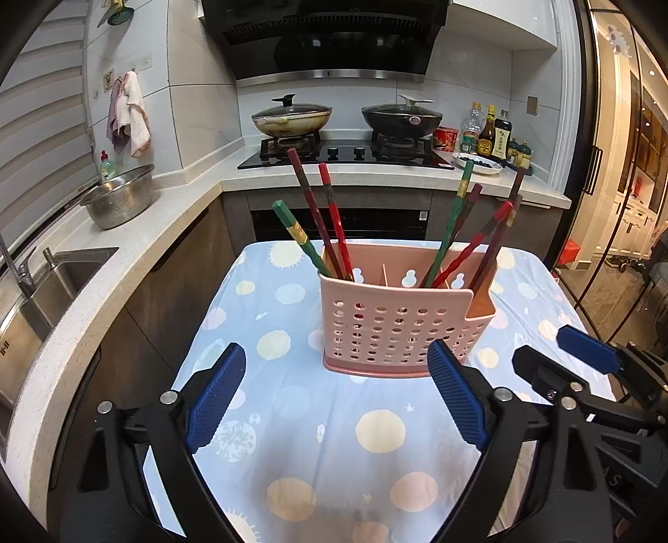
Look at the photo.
<question>How much distance separates the camera from the spot at 406,370?</question>
<answer>Approximately 28.5 centimetres.</answer>
<question>The spot at 406,370 from the spot at 367,425, distance?</question>
<answer>Approximately 8.2 centimetres.</answer>
<question>The spot at 486,397 or the spot at 367,425, which one's closer?</question>
<answer>The spot at 486,397.</answer>
<question>Tell me if the spot at 323,303 is nearer to the camera than 10 centimetres.</question>
<answer>No.</answer>
<question>Compute the depth of the spot at 485,282 in camera coordinates.</question>
<answer>Approximately 25.5 centimetres.</answer>
<question>Give the range difference of the spot at 352,128 relative to the spot at 476,349.</question>
<answer>Approximately 82.7 centimetres.</answer>
